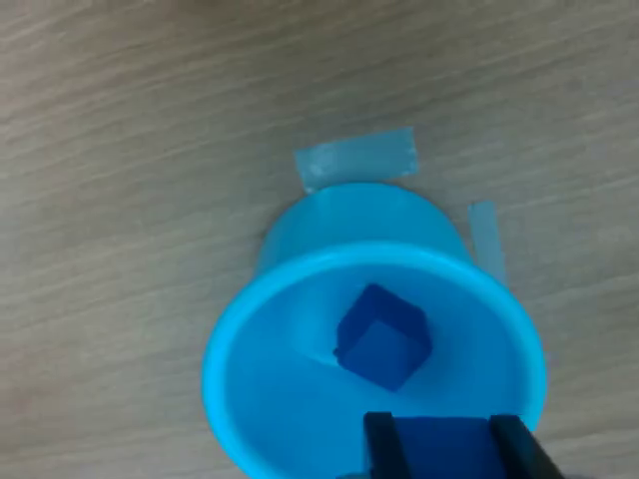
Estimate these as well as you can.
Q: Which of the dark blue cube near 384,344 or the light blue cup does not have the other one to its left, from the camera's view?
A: the light blue cup
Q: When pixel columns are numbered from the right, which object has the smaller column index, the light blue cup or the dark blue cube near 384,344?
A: the dark blue cube
